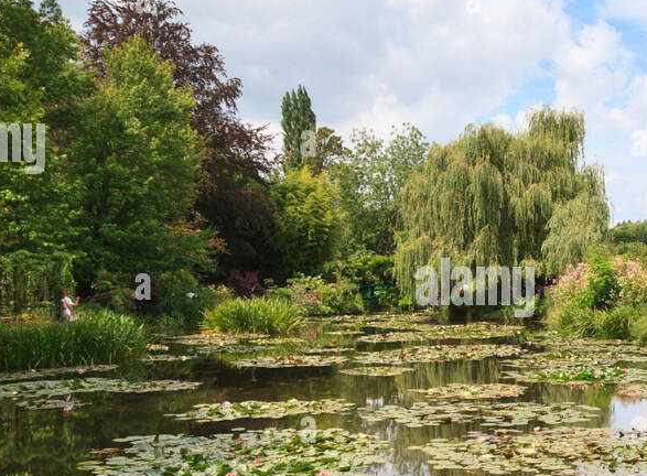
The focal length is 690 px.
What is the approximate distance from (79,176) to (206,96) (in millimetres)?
10282

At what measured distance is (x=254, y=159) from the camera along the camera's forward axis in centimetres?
3167

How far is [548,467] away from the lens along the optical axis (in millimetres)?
5147

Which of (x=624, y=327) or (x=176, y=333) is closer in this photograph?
(x=624, y=327)

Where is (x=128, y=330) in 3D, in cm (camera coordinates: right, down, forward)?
(-374, 191, 1480)

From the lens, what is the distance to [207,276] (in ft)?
97.4

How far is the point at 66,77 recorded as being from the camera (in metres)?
20.4

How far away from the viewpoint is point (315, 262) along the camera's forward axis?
3452 centimetres

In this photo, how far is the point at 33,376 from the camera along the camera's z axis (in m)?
12.4

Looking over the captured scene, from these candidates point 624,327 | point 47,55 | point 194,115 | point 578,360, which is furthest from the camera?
point 194,115

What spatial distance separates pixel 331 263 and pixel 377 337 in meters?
15.1

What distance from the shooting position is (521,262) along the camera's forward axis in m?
20.8

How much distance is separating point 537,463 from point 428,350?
9.54 metres

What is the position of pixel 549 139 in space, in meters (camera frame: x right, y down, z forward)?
(7.33, -3.22, 22.07)

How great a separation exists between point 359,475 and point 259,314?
15.2 metres

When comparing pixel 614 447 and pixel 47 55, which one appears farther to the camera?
pixel 47 55

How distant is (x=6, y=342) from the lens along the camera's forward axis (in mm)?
13389

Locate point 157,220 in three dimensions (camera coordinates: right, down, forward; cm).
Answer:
(-474, -37, 2260)

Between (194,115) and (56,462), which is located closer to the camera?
(56,462)

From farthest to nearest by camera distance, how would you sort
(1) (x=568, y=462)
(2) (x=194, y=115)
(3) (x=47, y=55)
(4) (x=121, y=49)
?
(2) (x=194, y=115), (4) (x=121, y=49), (3) (x=47, y=55), (1) (x=568, y=462)

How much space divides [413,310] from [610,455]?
83.6ft

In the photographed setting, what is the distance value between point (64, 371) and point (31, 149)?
624cm

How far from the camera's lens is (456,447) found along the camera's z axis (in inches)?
235
